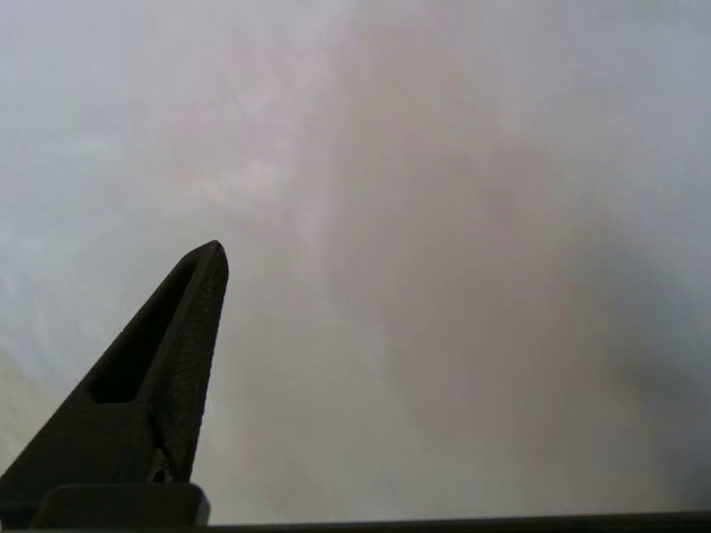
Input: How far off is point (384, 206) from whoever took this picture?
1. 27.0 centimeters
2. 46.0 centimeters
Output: 1.
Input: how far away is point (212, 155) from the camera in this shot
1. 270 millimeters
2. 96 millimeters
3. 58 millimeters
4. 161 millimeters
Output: 1.
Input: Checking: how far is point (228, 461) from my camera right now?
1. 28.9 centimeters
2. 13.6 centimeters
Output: 1.
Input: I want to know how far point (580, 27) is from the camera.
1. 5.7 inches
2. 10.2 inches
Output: 2.
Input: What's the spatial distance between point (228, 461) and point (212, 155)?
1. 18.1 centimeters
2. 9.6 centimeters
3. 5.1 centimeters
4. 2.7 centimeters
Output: 1.
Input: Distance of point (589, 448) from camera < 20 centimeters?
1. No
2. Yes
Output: 1.
